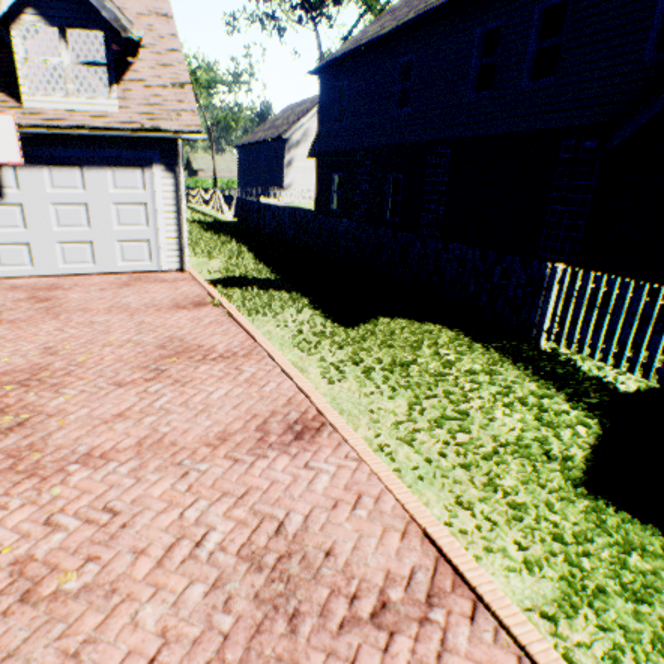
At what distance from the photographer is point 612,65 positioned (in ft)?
35.2

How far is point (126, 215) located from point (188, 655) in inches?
461

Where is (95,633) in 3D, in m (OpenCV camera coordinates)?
(-1.63, 2.07, 2.97)

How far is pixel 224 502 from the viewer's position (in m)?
4.30

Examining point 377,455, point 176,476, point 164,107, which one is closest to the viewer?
point 176,476

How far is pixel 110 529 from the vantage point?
3822 mm

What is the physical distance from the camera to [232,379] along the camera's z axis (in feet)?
22.3

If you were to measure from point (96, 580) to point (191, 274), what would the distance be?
10.5 m

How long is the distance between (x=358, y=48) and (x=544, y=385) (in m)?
16.5

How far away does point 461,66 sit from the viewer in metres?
14.7

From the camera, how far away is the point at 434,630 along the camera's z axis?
3.36 metres

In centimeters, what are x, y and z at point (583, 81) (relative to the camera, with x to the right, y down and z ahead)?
(517, -515, 1129)

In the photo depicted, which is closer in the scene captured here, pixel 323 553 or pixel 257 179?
pixel 323 553

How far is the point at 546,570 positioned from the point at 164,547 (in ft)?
10.5

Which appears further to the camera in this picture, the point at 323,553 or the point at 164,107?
the point at 164,107

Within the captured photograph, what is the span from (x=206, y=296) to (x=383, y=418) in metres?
6.37

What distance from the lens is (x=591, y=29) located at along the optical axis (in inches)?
437

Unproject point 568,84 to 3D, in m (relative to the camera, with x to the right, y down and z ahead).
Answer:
(5.01, -5.25, 11.61)

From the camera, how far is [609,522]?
15.4ft

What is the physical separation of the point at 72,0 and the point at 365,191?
11759 millimetres

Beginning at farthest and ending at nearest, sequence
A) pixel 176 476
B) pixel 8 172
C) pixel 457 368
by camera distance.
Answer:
pixel 8 172
pixel 457 368
pixel 176 476

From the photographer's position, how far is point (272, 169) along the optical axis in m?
53.2
